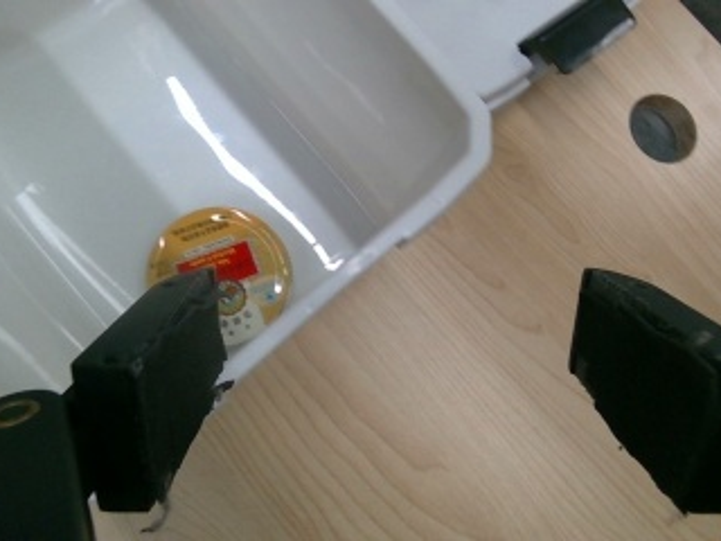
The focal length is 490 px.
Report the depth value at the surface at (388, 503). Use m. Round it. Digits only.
0.26
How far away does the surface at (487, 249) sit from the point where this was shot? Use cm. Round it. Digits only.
29
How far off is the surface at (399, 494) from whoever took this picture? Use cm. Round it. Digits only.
26
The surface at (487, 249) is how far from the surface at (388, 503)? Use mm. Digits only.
152
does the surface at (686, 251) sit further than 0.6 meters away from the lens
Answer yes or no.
no
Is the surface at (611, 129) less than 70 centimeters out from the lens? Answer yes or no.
yes
